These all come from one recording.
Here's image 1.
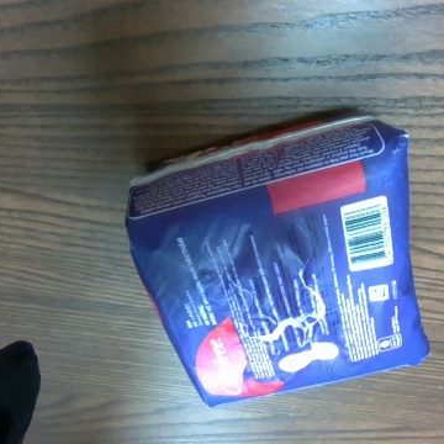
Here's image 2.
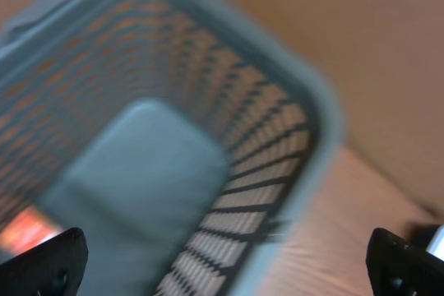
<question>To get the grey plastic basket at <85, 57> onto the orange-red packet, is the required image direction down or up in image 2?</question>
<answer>down</answer>
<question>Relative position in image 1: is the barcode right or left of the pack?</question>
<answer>right</answer>
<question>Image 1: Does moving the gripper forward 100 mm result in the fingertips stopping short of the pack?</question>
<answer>no</answer>
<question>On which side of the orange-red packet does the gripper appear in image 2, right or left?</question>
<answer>right</answer>
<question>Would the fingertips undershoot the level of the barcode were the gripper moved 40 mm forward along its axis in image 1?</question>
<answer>yes</answer>
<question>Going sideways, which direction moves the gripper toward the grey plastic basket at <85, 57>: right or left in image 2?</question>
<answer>left</answer>
